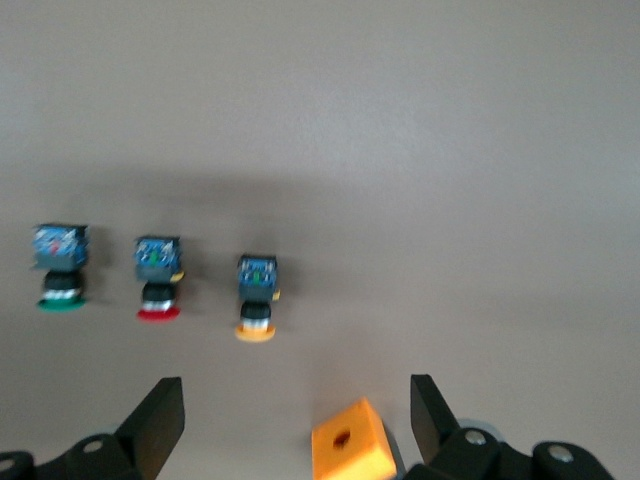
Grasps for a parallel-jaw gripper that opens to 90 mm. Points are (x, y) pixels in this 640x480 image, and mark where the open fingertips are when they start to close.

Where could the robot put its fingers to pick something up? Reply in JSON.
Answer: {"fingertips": [[230, 273], [288, 274]]}

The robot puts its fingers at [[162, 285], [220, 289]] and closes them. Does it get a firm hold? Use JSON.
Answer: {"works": false, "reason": "slips"}

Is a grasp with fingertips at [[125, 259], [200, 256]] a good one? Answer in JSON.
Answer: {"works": true}

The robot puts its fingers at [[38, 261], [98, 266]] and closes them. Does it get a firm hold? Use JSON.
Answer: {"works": true}

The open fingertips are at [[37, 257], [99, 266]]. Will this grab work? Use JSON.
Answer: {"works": true}

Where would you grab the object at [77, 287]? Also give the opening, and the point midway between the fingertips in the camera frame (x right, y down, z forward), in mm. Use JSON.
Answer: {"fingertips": [[32, 267], [108, 261]], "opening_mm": 72, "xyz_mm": [-240, 22, 365]}

